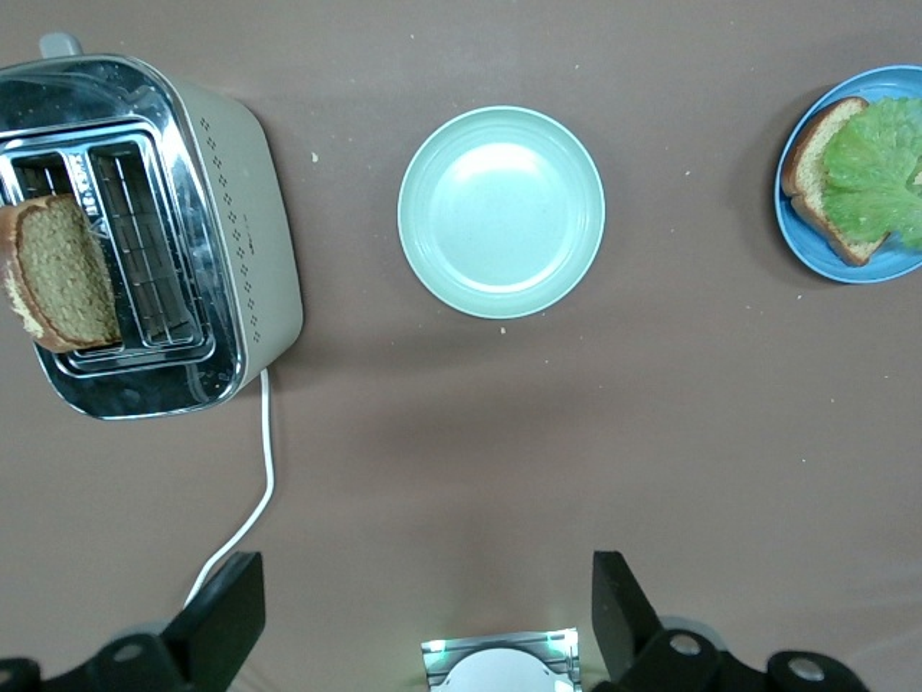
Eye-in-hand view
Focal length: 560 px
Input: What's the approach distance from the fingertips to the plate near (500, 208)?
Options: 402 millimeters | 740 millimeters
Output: 402 millimeters
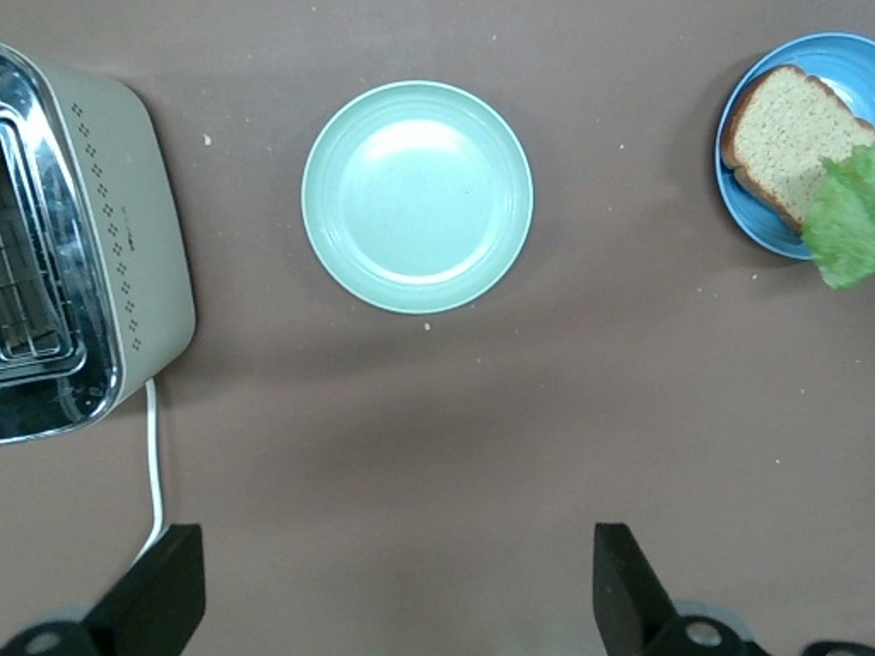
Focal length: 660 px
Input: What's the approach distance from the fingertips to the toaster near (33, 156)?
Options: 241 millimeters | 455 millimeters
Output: 241 millimeters
